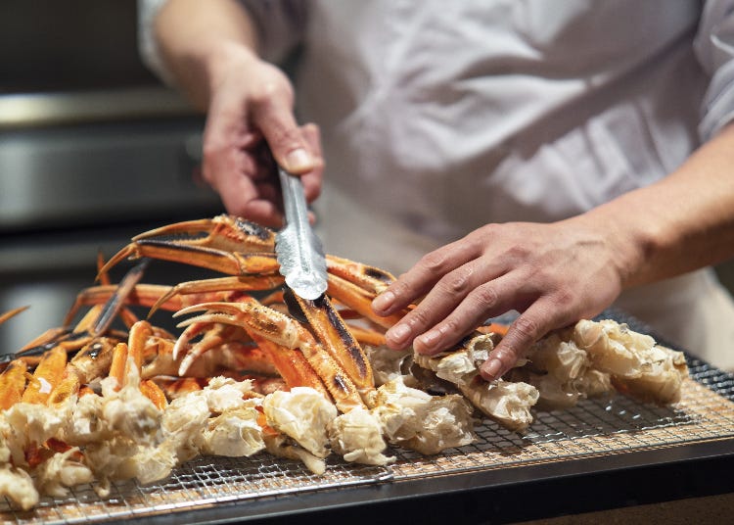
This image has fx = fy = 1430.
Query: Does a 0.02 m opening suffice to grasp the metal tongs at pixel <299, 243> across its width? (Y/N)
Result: N
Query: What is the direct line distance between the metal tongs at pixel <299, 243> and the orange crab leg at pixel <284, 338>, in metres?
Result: 0.109 m
